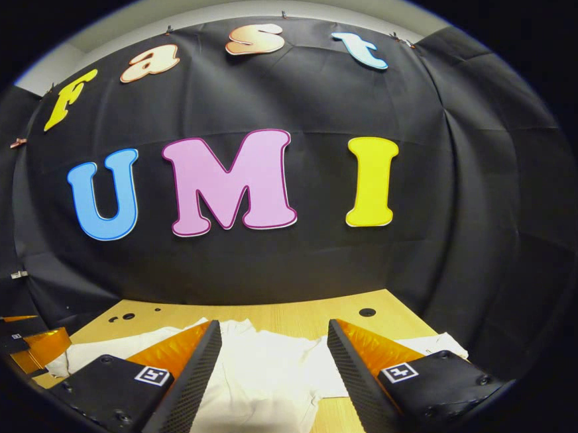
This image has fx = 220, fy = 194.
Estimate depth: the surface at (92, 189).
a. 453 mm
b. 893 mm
a. 453 mm
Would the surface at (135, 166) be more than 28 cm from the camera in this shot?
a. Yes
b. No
a. Yes
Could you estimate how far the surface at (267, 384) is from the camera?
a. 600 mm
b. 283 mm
b. 283 mm
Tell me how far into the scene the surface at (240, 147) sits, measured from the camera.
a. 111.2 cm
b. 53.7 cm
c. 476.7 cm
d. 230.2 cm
b. 53.7 cm
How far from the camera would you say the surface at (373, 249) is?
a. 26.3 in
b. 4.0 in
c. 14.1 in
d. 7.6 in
a. 26.3 in
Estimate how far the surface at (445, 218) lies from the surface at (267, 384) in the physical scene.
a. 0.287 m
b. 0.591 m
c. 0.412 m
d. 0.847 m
d. 0.847 m
